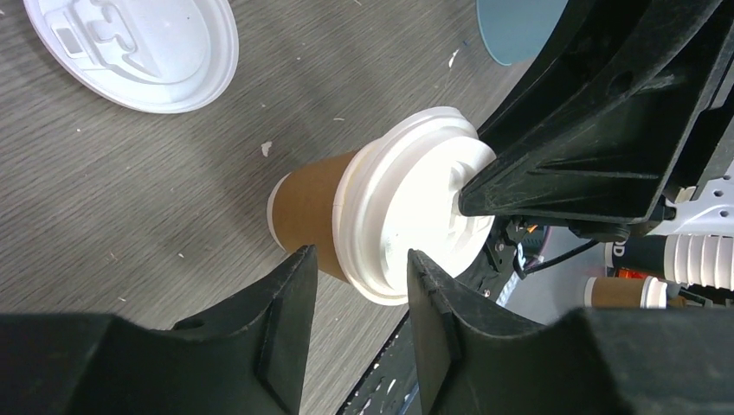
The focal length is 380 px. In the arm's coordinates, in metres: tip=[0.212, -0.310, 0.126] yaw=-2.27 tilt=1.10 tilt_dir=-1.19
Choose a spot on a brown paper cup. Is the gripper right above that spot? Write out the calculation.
Brown paper cup: at (301, 211)
Spot straight below the gripper: (340, 252)
Gap right in the picture ≈ 0.012 m, after correcting for the viewing angle (in raw pixels, the point is left of the landing spot)
Gap up in the picture ≈ 0.019 m
Picture right, in the arm's axes = (cos(yaw), sin(yaw)) = (cos(-2.27), sin(-2.27)) = (-0.644, -0.765)
Picture up, in the arm's axes = (-sin(yaw), cos(yaw)) = (0.765, -0.644)
Move = gap right * picture right + gap up * picture up = 0.012 * (-0.644, -0.765) + 0.019 * (0.765, -0.644) = (0.007, -0.021) m
Target = tip + move = (0.212, -0.310) + (0.007, -0.021) = (0.219, -0.331) m
Length of the move = sqrt(0.007^2 + (-0.021)^2) = 0.022 m
Lined up (within 0.02 m)? 0.022 >= 0.02, so no
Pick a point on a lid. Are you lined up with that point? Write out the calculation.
Lid: at (149, 51)
Spot straight below the gripper: (340, 252)
Gap right in the picture ≈ -0.056 m
Gap up in the picture ≈ 0.099 m
Picture right, in the arm's axes = (cos(yaw), sin(yaw)) = (cos(-2.27), sin(-2.27)) = (-0.644, -0.765)
Picture up, in the arm's axes = (-sin(yaw), cos(yaw)) = (0.765, -0.644)
Move = gap right * picture right + gap up * picture up = -0.056 * (-0.644, -0.765) + 0.099 * (0.765, -0.644) = (0.112, -0.021) m
Target = tip + move = (0.212, -0.310) + (0.112, -0.021) = (0.324, -0.331) m
Length of the move = sqrt(0.112^2 + (-0.021)^2) = 0.114 m
Lined up (within 0.02 m)? 0.114 >= 0.02, so no
